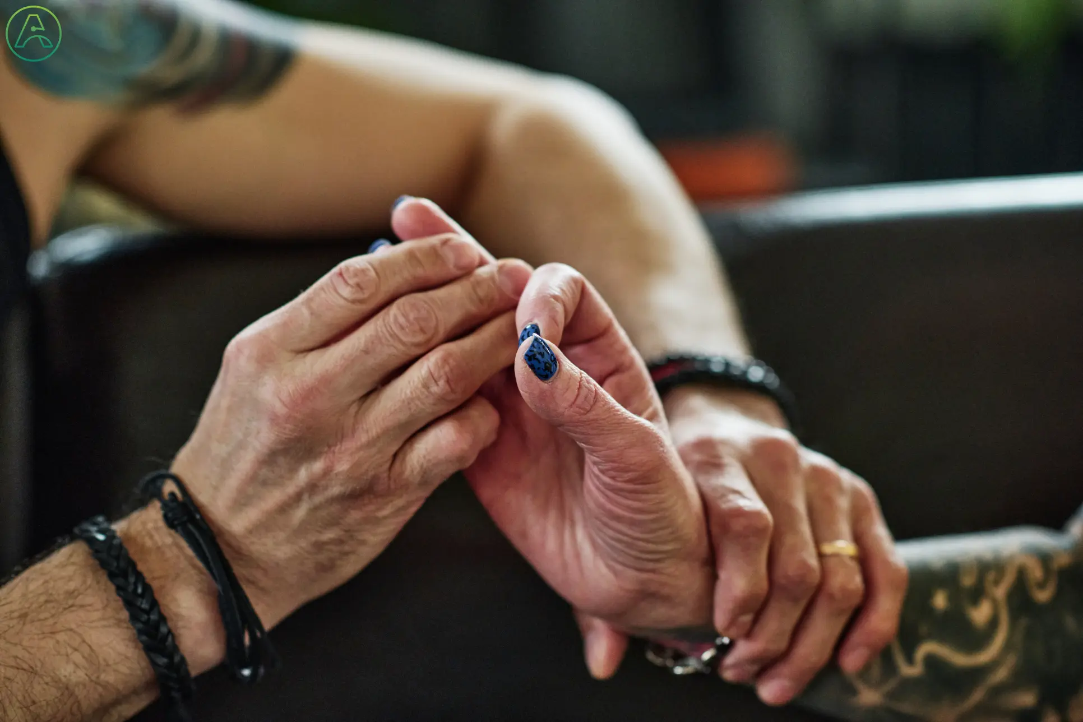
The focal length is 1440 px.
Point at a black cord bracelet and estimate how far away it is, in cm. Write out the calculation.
Pixel: (231, 590)
Edges: (159, 471), (263, 672)
Size in the image = sqrt((263 - 159)**2 + (672 - 471)**2) = 226 px
True size ~ 7.5 cm
Depth = focal length * true size / size in the image = 1440 * 7.5 / 226 = 47.8 cm
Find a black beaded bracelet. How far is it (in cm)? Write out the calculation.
Pixel: (725, 378)
Edges: (649, 362), (793, 395)
Size in the image = sqrt((793 - 649)**2 + (395 - 362)**2) = 148 px
True size ~ 5.6 cm
Depth = focal length * true size / size in the image = 1440 * 5.6 / 148 = 54.5 cm
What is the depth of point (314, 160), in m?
0.612
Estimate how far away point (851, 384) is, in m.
0.642
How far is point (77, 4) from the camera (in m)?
0.471
